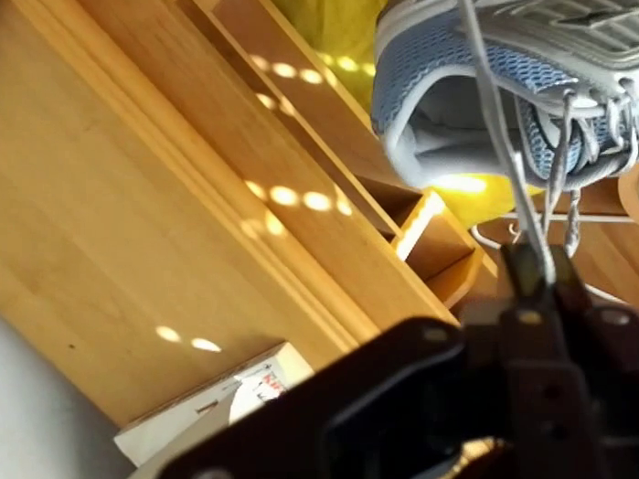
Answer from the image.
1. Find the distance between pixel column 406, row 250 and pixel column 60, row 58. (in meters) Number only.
0.302
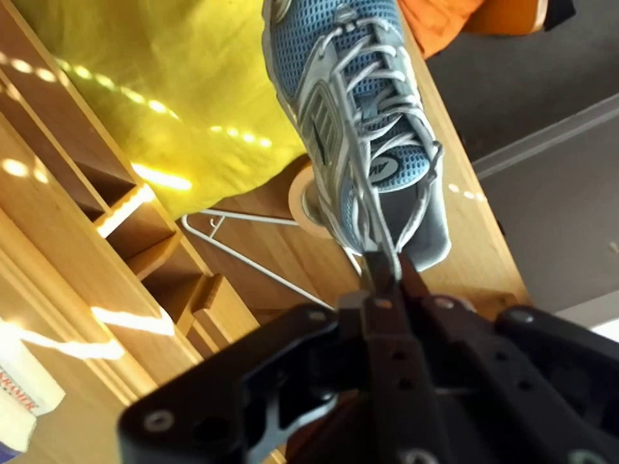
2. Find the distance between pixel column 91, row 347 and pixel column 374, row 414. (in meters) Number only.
0.328
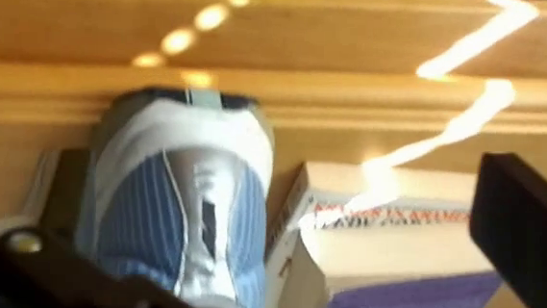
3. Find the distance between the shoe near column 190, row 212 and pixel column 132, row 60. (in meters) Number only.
0.109
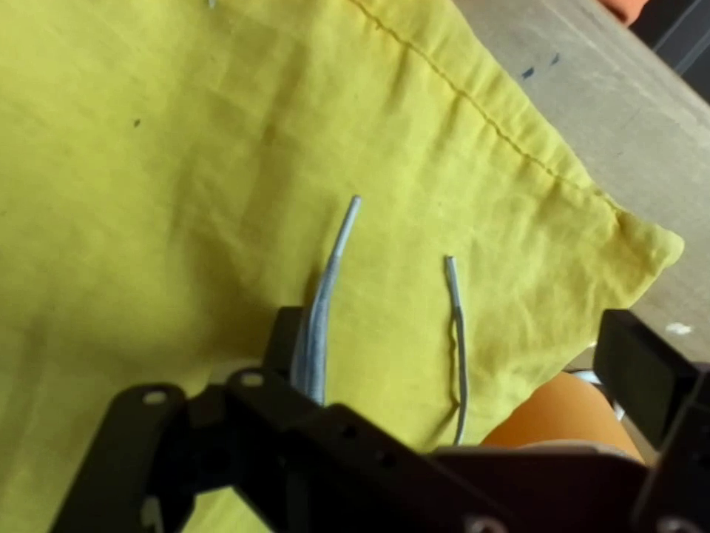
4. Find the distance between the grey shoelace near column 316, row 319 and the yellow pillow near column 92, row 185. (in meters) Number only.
0.079
